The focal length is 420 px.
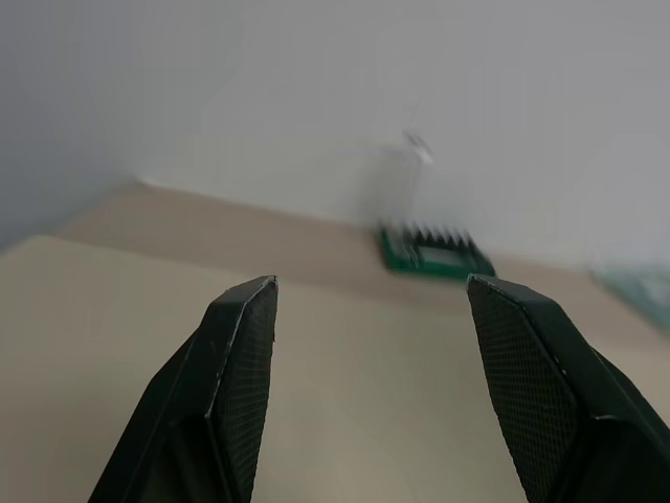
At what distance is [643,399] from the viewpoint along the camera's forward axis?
6.1 centimetres

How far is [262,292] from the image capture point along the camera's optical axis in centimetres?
8.5

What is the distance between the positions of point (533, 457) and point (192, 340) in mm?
62

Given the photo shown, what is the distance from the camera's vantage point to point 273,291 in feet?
0.321

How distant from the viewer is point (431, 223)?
2.048 ft

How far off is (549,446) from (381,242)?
20.35 inches

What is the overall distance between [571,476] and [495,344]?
0.030 metres

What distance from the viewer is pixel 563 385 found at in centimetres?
6.2

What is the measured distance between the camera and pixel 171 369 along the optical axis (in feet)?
0.219

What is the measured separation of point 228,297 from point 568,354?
0.060 meters

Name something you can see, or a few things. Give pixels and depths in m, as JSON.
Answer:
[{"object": "green bit holder", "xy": [428, 255], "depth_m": 0.546}]

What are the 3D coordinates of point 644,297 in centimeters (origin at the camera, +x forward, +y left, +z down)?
(58.7, -44.4, 6.2)

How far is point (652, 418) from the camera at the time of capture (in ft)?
0.194

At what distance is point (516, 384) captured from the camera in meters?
0.076

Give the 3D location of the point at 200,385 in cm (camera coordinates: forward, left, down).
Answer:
(6.0, 2.0, 1.9)
